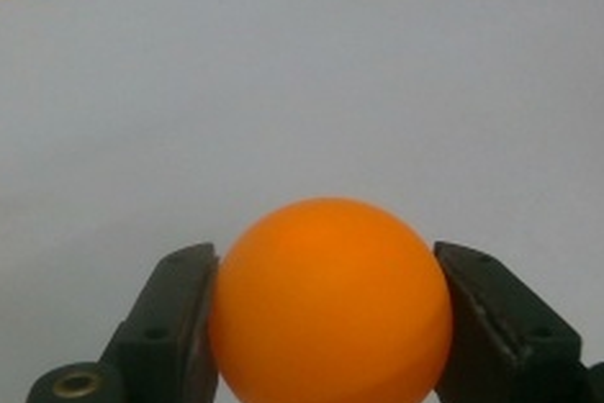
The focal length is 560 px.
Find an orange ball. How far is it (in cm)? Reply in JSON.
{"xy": [332, 301], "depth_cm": 7.2}
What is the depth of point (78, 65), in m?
0.26
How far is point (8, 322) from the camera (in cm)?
19.3
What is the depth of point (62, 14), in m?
0.28
